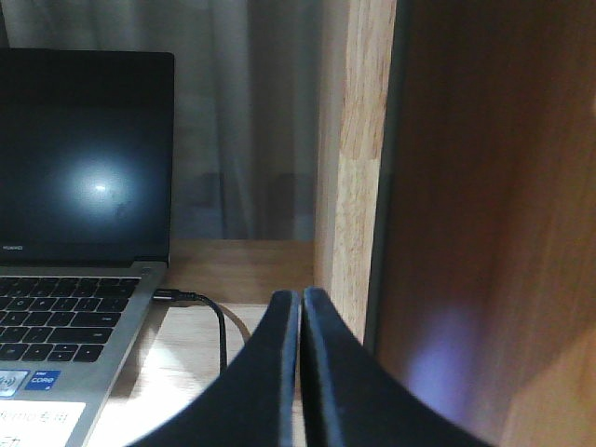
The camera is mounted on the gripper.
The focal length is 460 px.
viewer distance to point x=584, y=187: 0.245 m.
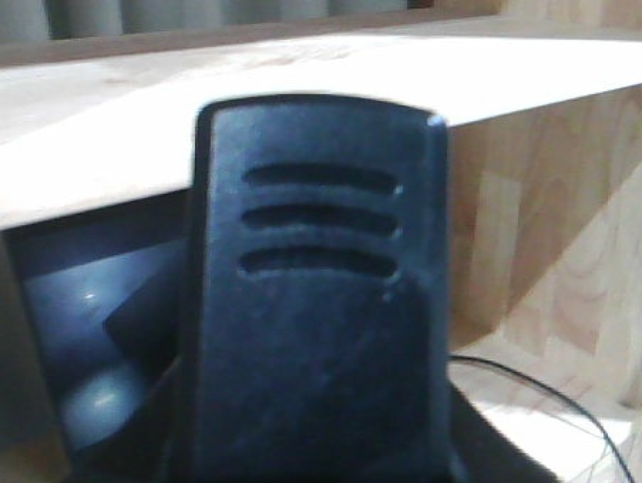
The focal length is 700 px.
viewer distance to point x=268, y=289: 0.083 m.
